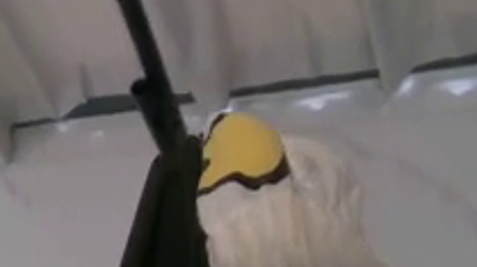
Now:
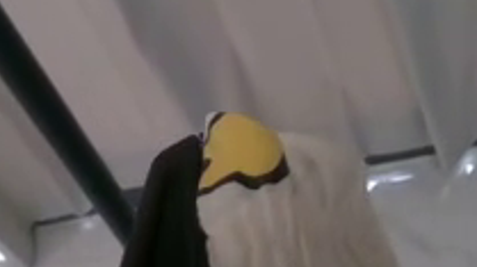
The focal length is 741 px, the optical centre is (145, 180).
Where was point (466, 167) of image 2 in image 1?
[406, 90]
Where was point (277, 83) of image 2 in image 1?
[246, 2]
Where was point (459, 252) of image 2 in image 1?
[393, 159]
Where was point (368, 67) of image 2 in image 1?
out of view
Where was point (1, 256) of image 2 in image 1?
out of view
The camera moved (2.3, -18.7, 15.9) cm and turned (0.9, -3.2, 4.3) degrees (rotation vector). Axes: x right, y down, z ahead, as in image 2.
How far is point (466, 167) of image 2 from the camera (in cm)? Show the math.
Same point in image 1: (406, 90)
Lens distortion: small
Without the rotation = (406, 90) rotated by (-0.9, 3.2, -4.3) degrees = (446, 79)
Shift in y = 79 − 167 = -88 px
Pixels from centre = 79 − 180 = -101 px
Depth = (focal length × move down − pixels from centre × move ahead) ÷ shift = (741 × (-18.7) − (-101) × 15.9) ÷ (-88) = (-13856.7 − (-1605.9)) ÷ (-88) = -12250.8 ÷ (-88) = 139.2 cm
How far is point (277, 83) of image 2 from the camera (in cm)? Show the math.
Same point in image 1: (246, 2)
Lens distortion: small
Without the rotation = (246, 2) rotated by (-0.9, 3.2, -4.3) degrees = (275, 4)
Shift in y = 4 − 83 = -79 px
Pixels from centre = 4 − 180 = -176 px
Depth = (focal length × move down − pixels from centre × move ahead) ÷ shift = (741 × (-18.7) − (-176) × 15.9) ÷ (-79) = (-13856.7 − (-2798.4)) ÷ (-79) = -11058.3 ÷ (-79) = 140.0 cm
